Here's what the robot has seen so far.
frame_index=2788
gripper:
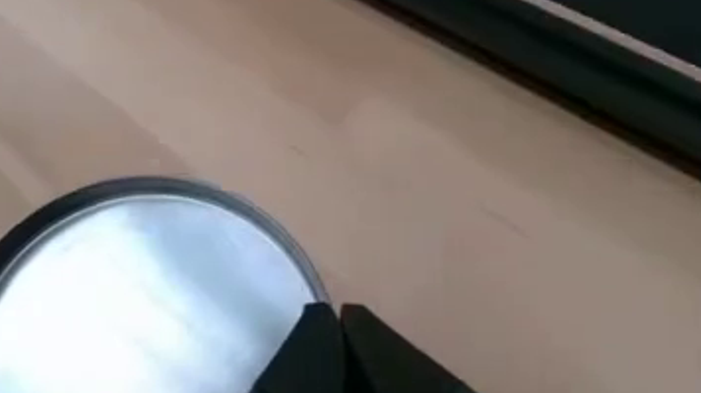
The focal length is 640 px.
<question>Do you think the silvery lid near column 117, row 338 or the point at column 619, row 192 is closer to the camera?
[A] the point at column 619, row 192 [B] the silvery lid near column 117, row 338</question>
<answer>B</answer>
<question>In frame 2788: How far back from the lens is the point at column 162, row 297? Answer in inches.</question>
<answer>4 inches.</answer>
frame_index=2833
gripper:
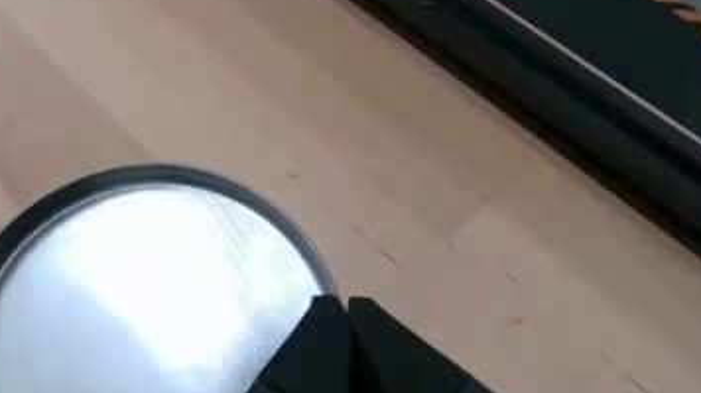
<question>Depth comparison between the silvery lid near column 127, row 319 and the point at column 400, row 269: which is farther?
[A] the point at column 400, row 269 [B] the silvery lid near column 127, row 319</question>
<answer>A</answer>
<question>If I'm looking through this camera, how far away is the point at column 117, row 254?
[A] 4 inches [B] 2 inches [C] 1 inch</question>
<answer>A</answer>
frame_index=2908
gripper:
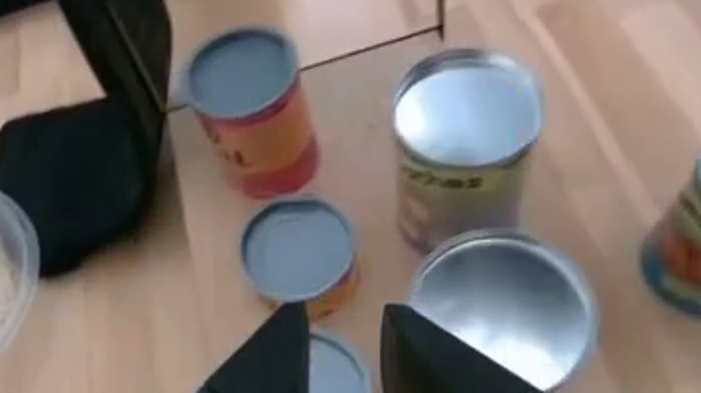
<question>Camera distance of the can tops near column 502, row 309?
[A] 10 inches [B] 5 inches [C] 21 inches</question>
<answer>A</answer>
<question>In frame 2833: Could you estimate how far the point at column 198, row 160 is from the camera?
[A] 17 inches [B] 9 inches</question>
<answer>B</answer>
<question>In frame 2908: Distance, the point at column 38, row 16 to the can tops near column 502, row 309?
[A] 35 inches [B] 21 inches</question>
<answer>B</answer>
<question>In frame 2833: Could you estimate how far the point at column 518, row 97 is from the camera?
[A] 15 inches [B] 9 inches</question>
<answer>B</answer>
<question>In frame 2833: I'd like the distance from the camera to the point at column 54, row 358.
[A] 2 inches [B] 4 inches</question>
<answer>B</answer>
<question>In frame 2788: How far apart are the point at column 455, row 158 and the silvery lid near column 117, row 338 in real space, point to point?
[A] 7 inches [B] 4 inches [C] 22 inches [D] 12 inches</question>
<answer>A</answer>
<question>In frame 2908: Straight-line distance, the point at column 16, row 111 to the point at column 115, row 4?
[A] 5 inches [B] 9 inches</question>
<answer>B</answer>
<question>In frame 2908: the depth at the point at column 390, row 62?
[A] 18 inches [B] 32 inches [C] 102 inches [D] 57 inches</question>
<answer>A</answer>
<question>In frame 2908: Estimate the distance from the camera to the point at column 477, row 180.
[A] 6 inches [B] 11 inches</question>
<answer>B</answer>
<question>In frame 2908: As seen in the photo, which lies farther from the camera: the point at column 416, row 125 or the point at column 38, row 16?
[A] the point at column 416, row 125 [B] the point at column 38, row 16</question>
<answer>B</answer>
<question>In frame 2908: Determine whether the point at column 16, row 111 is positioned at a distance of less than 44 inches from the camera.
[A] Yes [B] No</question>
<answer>A</answer>
